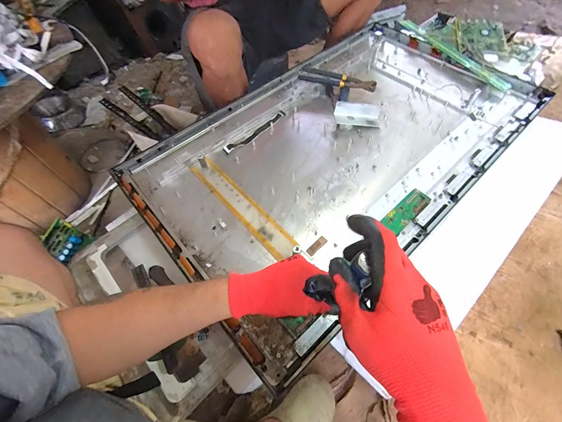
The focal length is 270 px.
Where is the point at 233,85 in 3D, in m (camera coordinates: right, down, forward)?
(-0.123, -0.329, 0.705)

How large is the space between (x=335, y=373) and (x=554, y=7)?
2269 mm

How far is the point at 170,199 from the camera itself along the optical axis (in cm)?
62.0

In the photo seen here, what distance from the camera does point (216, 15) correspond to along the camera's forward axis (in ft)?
1.977

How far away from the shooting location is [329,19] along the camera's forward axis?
37.80 inches

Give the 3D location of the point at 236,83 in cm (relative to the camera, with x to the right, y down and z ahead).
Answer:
(-11.7, -33.0, 70.1)

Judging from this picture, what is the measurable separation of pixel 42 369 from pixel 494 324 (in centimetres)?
94.8

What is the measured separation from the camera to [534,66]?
1.209m

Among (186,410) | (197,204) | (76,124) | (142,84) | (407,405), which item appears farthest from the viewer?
(142,84)

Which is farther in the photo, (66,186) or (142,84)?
(142,84)

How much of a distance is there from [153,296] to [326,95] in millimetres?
710

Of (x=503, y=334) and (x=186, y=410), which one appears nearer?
(x=186, y=410)

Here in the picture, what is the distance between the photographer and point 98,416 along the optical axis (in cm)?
30.3

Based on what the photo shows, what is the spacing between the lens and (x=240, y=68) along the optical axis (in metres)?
0.670

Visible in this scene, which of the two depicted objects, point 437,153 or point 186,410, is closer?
point 186,410

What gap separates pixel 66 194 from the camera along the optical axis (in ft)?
3.080

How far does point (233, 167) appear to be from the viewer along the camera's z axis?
26.27 inches

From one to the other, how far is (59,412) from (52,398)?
0.074ft

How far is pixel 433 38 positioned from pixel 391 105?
38.7cm

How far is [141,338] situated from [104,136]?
1.139 meters

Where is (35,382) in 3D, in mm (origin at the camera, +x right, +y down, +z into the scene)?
(-230, 160, 253)

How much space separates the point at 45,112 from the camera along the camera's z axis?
122.4cm

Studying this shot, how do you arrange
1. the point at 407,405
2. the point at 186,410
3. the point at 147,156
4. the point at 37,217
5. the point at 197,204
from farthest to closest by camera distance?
the point at 37,217
the point at 147,156
the point at 197,204
the point at 186,410
the point at 407,405
